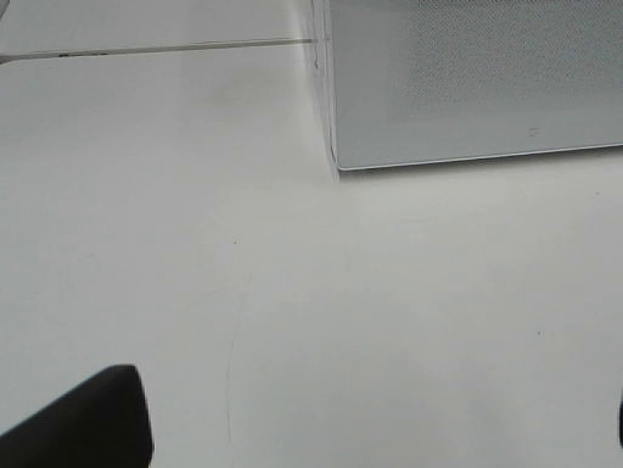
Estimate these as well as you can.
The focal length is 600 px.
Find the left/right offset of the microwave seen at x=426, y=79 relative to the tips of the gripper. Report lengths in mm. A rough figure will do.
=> 36 millimetres right
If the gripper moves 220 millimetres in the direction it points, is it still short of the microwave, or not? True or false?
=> true
